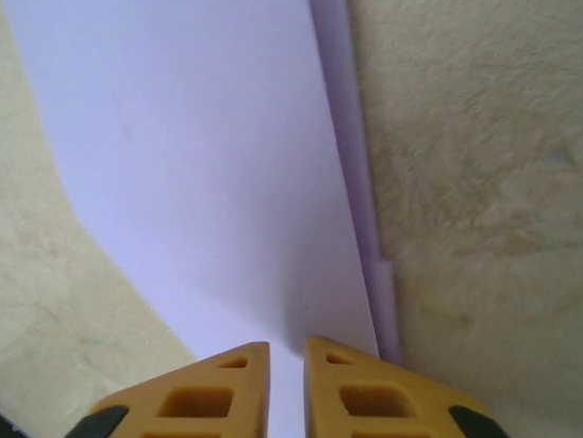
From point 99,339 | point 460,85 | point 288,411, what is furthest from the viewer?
point 99,339

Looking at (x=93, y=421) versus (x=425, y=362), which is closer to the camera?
(x=93, y=421)

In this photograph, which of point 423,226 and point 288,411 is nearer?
point 423,226

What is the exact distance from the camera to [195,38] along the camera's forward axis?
0.08m

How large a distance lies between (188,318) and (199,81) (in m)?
0.07

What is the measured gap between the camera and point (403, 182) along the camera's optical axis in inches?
2.75

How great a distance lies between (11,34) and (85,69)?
3.1cm

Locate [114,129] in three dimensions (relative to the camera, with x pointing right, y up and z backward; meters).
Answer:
(-0.044, 0.022, -0.103)

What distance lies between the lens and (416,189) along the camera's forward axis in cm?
6.9

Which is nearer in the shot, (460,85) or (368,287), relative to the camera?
(460,85)

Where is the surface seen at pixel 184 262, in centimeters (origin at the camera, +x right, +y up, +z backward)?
(-2.8, -1.1, -11.0)

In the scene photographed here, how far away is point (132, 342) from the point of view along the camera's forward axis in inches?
5.81

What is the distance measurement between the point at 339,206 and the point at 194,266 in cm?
4.9

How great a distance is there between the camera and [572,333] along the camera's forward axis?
6.6cm

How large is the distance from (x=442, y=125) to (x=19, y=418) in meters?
0.35

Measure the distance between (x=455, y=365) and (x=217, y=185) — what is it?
0.06m

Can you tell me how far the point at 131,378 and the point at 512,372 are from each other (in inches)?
5.41

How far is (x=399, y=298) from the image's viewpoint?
0.263 ft

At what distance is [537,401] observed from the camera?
74 millimetres

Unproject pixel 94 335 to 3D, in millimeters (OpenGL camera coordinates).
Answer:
(-77, -45, -163)

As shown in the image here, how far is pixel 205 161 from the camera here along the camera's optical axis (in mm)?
90

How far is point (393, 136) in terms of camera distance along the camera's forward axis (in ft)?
0.22

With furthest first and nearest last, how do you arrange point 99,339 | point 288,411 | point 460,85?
point 99,339 > point 288,411 > point 460,85
